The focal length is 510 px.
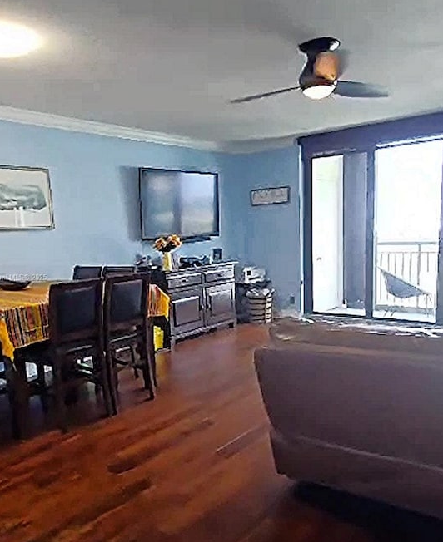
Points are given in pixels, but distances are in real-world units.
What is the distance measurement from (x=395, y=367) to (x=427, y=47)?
2.21m

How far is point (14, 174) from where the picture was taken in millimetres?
4380

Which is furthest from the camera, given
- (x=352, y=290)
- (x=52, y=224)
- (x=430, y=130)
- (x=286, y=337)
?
(x=352, y=290)

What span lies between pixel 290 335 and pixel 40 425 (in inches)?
77.3

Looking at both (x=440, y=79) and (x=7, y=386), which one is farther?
(x=440, y=79)

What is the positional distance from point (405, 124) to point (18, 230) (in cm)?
418

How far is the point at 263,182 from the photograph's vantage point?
22.3 ft

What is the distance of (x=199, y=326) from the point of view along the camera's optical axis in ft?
19.0

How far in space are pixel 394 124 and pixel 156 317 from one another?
352 cm

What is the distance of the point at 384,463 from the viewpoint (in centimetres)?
210

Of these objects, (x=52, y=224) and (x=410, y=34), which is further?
(x=52, y=224)

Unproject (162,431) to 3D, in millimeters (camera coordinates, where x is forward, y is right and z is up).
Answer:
(3174, -367, -1007)

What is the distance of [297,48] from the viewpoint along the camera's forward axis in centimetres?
309

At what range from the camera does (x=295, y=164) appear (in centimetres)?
651

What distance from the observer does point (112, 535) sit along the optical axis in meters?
2.10

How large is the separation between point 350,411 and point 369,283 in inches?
172

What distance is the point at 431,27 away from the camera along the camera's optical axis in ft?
9.34

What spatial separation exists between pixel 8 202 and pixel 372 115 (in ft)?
12.0

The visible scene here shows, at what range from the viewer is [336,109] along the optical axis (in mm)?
4914

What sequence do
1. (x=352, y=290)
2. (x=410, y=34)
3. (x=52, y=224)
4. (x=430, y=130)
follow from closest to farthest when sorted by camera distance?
(x=410, y=34) → (x=52, y=224) → (x=430, y=130) → (x=352, y=290)

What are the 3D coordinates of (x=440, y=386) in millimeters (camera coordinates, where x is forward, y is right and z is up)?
(1888, 802, -425)

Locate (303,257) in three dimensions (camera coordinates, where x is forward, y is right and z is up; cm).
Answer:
(665, 106, 18)

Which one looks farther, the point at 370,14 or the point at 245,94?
the point at 245,94
